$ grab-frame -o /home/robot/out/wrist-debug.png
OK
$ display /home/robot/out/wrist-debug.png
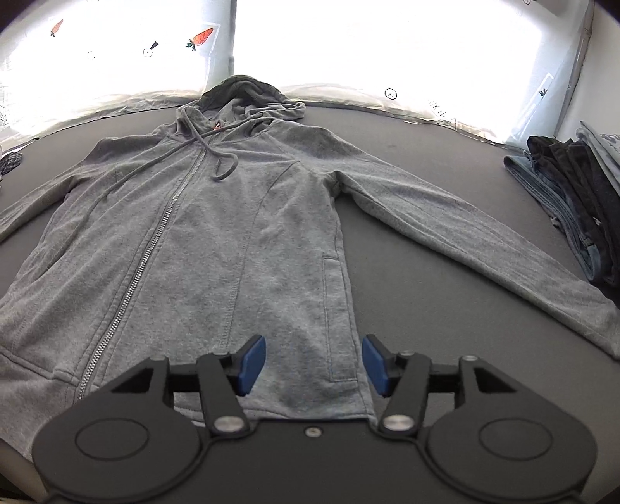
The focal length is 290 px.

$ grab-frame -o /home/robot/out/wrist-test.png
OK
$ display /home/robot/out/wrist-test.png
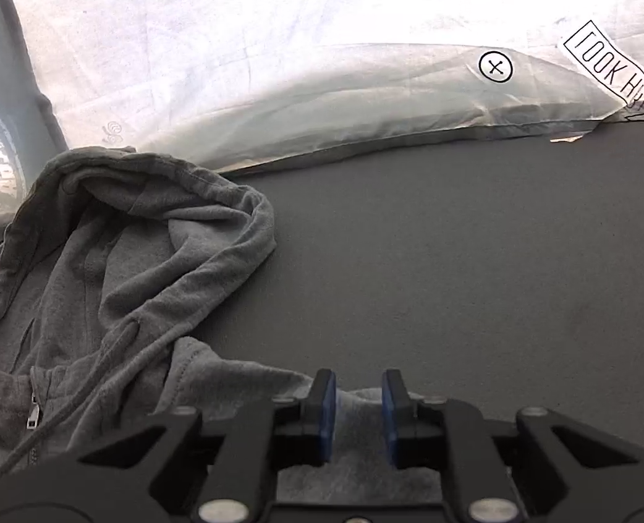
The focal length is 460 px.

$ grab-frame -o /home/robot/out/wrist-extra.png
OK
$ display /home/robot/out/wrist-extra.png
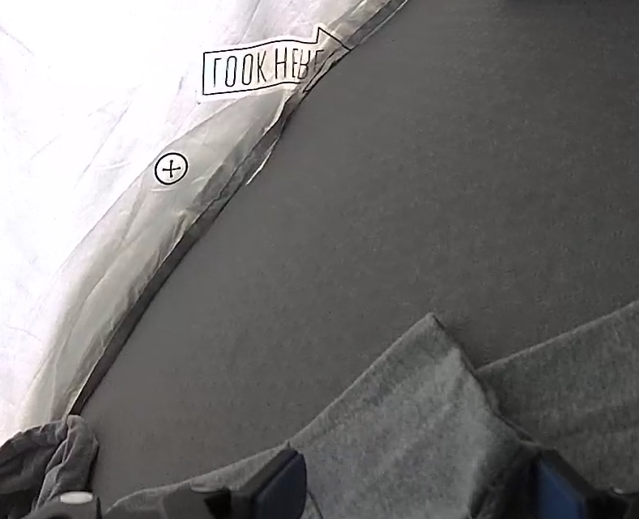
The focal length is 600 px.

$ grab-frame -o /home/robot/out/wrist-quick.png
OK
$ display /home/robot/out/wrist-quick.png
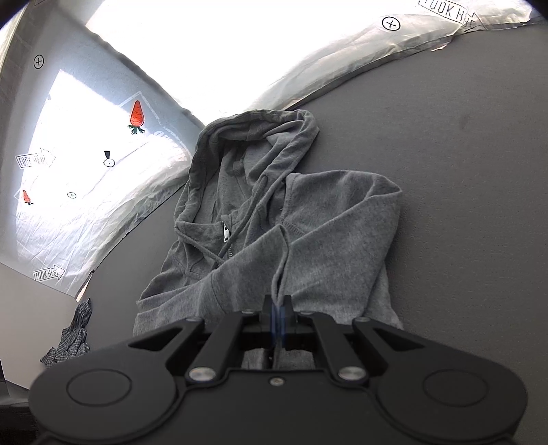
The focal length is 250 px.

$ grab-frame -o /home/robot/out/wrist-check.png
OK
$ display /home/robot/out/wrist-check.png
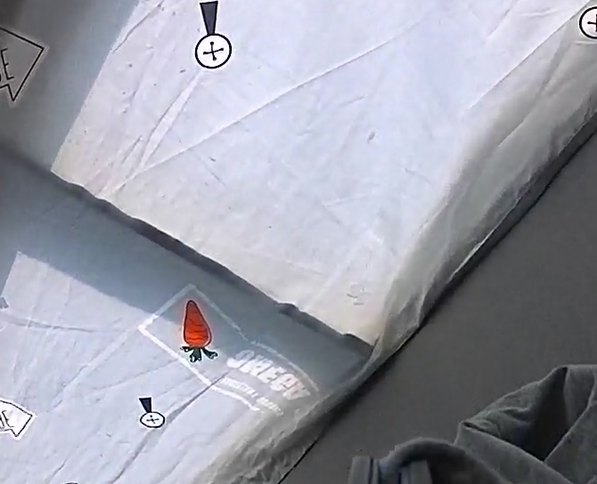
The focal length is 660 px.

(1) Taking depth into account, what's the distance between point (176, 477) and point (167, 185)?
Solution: 38.9 centimeters.
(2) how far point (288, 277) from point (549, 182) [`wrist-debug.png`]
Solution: 51.0 centimeters.
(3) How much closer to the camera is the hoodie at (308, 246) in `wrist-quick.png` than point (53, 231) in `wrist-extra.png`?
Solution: 28.5 centimeters.
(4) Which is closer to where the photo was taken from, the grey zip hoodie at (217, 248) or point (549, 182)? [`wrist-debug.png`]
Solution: The grey zip hoodie at (217, 248).
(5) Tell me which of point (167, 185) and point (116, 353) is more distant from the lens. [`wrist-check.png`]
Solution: Point (116, 353).
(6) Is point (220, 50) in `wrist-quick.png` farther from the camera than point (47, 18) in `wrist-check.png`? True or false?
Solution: False.
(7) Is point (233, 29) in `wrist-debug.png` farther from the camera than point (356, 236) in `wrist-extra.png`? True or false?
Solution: True.
